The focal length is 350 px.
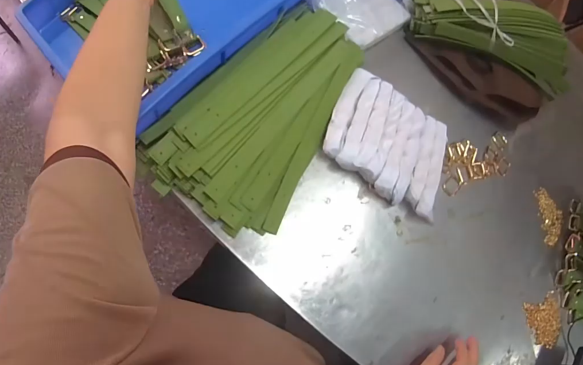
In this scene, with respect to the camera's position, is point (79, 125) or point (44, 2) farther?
point (44, 2)

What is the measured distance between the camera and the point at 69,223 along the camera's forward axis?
8.37 inches

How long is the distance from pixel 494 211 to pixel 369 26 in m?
0.396

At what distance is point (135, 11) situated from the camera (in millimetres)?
372

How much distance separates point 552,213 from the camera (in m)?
0.561

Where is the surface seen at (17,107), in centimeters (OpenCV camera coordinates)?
(-127.4, -30.7, 124.8)

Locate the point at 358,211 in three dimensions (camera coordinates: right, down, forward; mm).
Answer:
(98, 44, 513)

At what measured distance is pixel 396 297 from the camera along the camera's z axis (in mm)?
489

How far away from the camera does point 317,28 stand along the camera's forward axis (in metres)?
0.539

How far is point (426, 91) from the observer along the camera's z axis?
616mm

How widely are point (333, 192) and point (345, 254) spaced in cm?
9.3

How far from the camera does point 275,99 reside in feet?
1.628

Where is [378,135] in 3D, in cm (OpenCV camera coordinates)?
(12.9, -6.7, 50.7)

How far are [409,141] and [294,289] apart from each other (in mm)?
273

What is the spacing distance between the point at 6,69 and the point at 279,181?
1.628 metres

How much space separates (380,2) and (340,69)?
0.187m

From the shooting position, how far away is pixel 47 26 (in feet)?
1.651

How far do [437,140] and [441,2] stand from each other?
26.6 centimetres

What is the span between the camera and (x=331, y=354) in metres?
0.505
